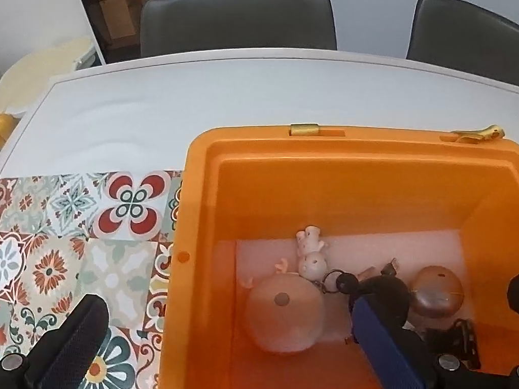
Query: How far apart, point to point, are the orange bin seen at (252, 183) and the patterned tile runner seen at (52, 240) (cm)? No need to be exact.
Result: 28 centimeters
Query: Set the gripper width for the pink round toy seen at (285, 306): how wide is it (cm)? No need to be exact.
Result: 7 centimeters
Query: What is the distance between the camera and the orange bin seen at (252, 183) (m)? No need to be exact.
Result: 0.23 meters
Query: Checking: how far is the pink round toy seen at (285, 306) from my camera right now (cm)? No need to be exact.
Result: 24 centimeters
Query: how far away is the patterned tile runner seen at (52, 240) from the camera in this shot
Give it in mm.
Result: 352 millimeters
